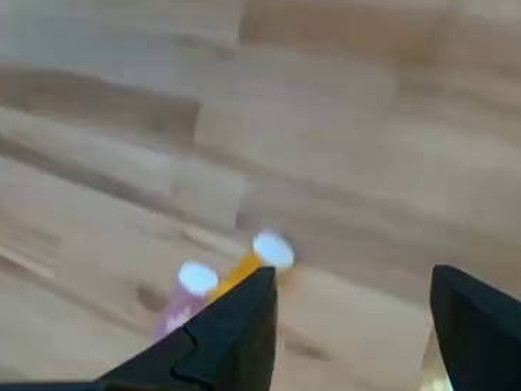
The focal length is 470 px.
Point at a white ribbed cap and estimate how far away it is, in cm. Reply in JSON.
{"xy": [271, 246], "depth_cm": 29.9}
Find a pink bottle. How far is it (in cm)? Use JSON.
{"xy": [197, 278], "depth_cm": 32.1}
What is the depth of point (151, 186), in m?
0.354
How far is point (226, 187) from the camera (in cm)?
32.6
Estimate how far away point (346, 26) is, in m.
0.289
